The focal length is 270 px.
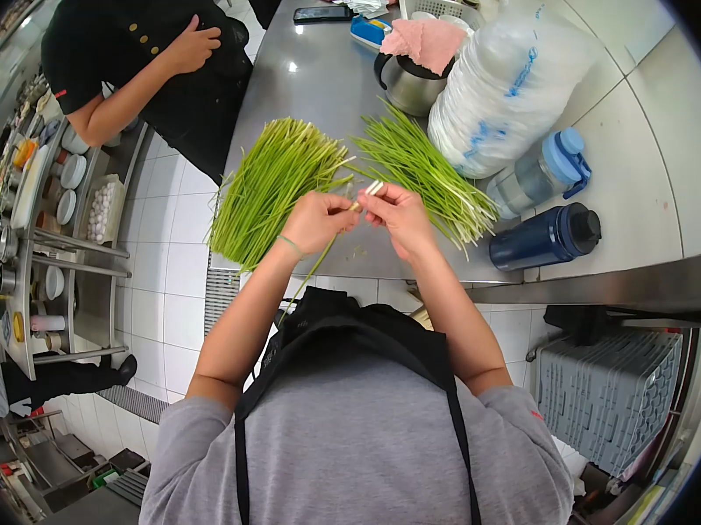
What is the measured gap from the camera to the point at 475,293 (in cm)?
68.9

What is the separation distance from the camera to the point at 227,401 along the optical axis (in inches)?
9.87

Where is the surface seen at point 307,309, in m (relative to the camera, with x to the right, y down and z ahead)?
(-0.074, 0.082, 0.463)

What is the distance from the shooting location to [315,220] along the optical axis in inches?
12.34

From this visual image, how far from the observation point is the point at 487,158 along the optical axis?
0.348 meters

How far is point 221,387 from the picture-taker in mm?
268

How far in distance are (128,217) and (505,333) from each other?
2.556m

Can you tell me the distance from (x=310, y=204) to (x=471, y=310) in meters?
0.248

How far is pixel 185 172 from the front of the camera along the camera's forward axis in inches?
54.34

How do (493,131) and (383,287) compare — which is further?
(383,287)

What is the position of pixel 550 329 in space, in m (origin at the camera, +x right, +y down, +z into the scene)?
(1.262, 0.421, 1.313)

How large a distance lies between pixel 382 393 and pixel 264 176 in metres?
0.380

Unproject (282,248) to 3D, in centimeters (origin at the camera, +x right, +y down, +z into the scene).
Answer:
(-7.9, -1.6, 30.4)

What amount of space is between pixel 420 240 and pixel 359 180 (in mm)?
197

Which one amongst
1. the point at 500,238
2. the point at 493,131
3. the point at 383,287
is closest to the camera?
the point at 493,131

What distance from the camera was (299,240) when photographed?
0.309m

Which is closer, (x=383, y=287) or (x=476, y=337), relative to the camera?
(x=476, y=337)

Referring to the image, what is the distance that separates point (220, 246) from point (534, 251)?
1.689 feet

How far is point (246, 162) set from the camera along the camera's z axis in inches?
17.36

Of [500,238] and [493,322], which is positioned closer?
[500,238]

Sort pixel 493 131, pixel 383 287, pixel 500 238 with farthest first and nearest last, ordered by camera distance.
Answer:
pixel 383 287 → pixel 500 238 → pixel 493 131

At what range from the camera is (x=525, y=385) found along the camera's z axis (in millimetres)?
1266

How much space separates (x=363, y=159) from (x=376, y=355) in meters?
0.350
